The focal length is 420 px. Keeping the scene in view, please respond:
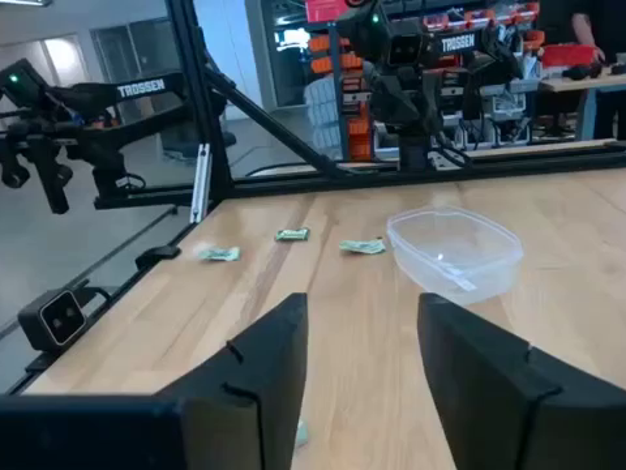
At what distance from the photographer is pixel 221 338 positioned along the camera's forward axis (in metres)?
0.396

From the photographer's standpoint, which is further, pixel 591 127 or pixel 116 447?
pixel 591 127

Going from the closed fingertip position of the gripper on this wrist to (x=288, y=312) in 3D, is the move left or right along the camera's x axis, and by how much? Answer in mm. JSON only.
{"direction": "left", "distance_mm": 18}

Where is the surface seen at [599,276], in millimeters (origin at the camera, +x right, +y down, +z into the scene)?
(277, 40, 399)

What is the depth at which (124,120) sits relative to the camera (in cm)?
83.5

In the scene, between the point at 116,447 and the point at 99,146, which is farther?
the point at 99,146

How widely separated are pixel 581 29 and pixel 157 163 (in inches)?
89.60

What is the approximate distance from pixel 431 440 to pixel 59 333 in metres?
0.351

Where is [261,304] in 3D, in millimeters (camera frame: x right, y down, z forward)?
(-54, 73, 442)

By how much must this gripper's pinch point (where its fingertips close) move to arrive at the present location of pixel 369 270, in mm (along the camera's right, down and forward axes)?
(51, 21, 363)

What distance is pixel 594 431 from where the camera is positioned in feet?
0.152

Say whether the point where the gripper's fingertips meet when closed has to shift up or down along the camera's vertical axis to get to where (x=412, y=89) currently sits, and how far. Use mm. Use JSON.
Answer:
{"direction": "up", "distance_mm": 221}

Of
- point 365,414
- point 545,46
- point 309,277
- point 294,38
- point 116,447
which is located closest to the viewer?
point 116,447

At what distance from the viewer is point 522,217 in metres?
0.542

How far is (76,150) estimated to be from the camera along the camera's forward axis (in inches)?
29.23

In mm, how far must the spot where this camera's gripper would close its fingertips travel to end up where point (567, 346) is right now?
288

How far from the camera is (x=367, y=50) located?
59.6cm

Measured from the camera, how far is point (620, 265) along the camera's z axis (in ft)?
1.344

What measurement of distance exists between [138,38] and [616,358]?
188.02 inches

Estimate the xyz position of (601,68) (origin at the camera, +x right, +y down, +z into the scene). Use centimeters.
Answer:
(143.4, -82.6, 204.9)

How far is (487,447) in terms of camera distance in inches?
2.77

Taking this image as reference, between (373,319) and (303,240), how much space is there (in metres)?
0.209

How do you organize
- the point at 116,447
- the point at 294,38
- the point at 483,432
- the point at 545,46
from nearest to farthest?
the point at 116,447 → the point at 483,432 → the point at 545,46 → the point at 294,38

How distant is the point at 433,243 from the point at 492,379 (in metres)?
0.455

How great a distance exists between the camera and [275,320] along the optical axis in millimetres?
86

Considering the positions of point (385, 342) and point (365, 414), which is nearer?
point (365, 414)

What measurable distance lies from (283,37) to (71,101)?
364.2 cm
